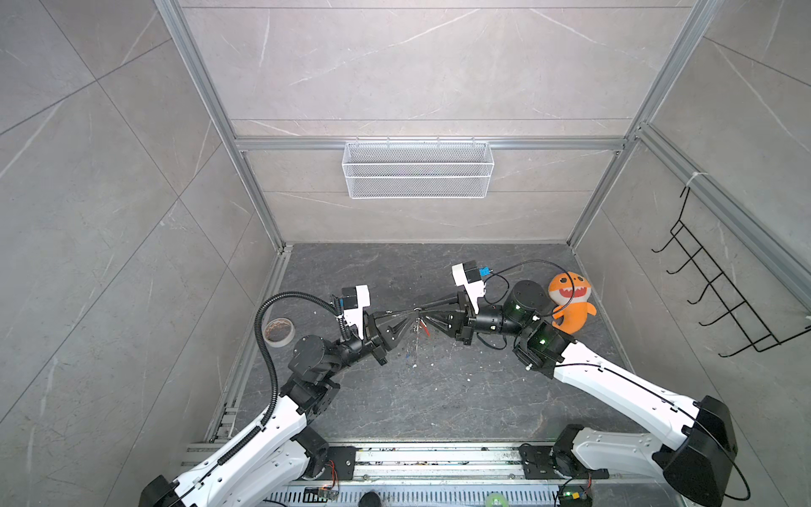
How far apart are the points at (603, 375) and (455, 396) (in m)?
0.454
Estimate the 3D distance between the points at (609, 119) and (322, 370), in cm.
102.3
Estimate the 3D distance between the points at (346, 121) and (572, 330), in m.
0.926
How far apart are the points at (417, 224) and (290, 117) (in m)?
0.551
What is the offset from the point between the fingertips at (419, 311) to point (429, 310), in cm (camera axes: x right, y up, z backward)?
1.8, 0.4, 1.8
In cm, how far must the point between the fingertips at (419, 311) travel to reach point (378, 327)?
9.0
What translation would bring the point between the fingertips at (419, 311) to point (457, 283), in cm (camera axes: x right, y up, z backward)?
6.6, 5.5, 4.8
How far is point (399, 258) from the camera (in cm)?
118.1
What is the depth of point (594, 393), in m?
0.503
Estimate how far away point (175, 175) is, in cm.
72.3
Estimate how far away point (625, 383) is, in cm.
46.6
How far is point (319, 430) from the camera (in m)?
0.799
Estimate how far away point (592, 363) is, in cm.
50.0
